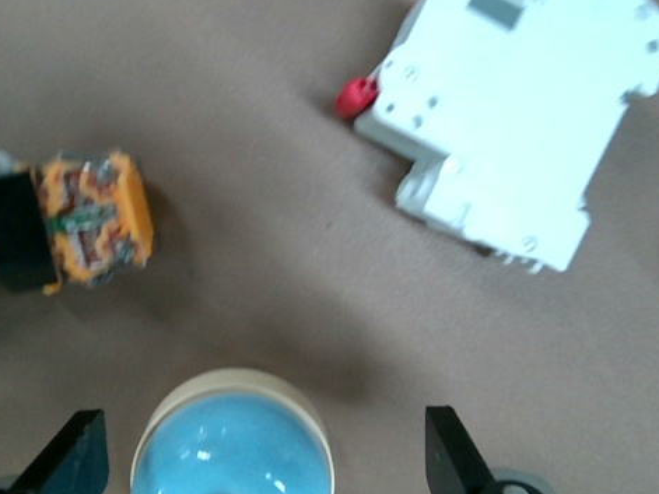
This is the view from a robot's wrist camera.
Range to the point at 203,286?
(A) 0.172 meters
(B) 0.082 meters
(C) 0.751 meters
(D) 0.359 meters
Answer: (A)
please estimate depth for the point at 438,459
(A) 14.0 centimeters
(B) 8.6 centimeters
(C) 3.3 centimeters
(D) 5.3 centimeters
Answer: (A)
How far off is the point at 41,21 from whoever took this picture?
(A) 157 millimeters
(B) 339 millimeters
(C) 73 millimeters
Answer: (A)
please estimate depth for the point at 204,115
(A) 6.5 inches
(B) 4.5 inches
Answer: (A)
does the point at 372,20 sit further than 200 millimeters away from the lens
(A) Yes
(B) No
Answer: (B)
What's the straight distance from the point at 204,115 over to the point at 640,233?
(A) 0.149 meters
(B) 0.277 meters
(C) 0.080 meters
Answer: (A)
